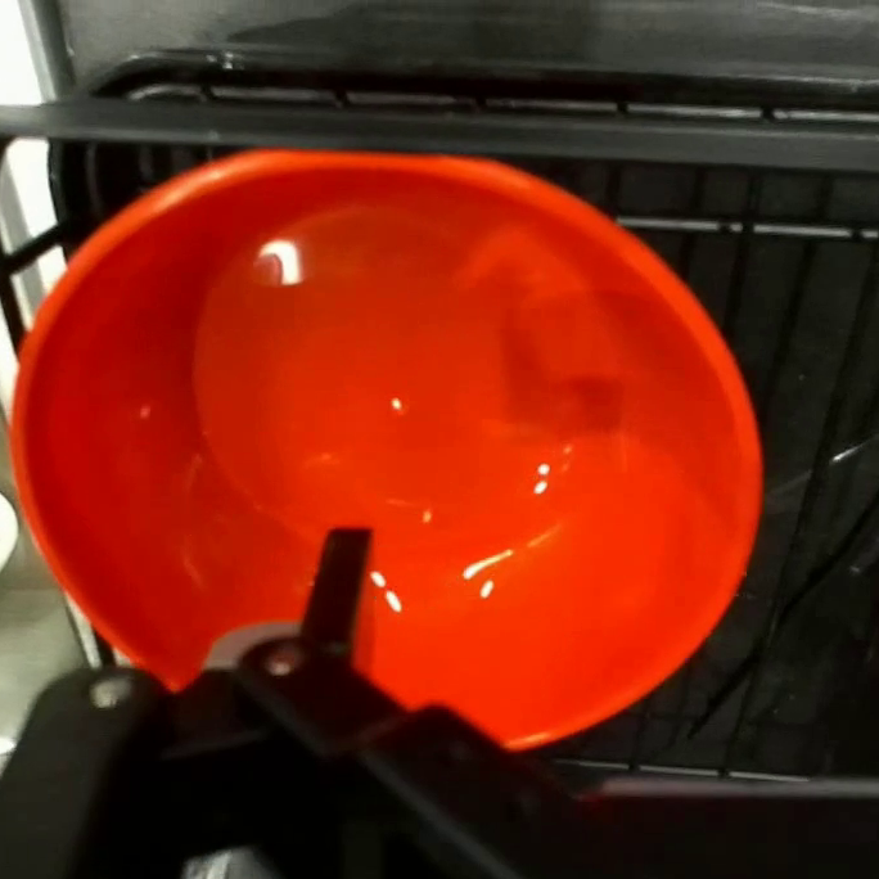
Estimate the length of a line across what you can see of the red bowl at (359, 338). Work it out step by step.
Real span ~ 13.4 cm
Edge pixels: (21, 369), (760, 500)
Span in the image = sqrt((760 - 21)**2 + (500 - 369)**2) = 751 px
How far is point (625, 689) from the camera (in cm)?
19.8
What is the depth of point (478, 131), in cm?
11.4
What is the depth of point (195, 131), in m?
0.115
